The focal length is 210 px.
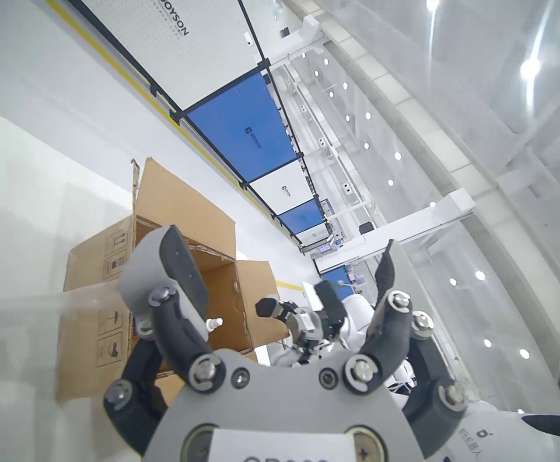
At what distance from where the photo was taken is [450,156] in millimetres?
4782

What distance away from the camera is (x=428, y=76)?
4.60 metres

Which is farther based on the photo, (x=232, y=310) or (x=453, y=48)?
(x=453, y=48)

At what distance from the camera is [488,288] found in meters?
4.79

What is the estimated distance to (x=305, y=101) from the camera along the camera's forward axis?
7.38 meters

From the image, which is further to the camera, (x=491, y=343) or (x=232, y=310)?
(x=491, y=343)

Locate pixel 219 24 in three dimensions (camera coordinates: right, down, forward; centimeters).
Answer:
(-55.9, -178.3, 169.4)

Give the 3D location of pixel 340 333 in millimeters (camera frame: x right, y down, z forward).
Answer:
(113, 207, 418)

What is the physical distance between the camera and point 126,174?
136.3cm

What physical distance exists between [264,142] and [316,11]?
23.496 ft

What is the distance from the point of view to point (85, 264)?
320 millimetres

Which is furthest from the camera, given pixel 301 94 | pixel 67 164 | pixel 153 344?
pixel 301 94

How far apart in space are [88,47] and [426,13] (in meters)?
6.05

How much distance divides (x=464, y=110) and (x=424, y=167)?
153.6cm

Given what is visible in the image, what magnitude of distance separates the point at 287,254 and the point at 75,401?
438.7cm

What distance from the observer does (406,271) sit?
0.10 m

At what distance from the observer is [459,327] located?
17.349ft

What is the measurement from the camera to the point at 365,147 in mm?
7225

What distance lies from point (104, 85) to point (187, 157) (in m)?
0.90

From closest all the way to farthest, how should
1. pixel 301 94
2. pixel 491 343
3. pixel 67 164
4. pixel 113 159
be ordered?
1. pixel 67 164
2. pixel 113 159
3. pixel 491 343
4. pixel 301 94

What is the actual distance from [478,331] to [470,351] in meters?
0.57

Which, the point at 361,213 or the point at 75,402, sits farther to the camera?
the point at 361,213

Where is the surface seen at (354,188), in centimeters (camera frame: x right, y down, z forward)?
(239.6, -145.4, 714.2)
